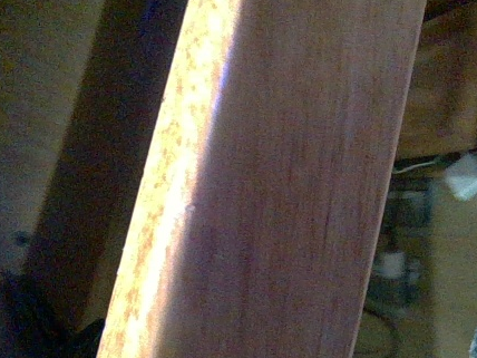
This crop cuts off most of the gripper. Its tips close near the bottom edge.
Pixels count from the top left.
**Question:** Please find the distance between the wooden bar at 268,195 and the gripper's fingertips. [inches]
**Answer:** 1.7 inches.

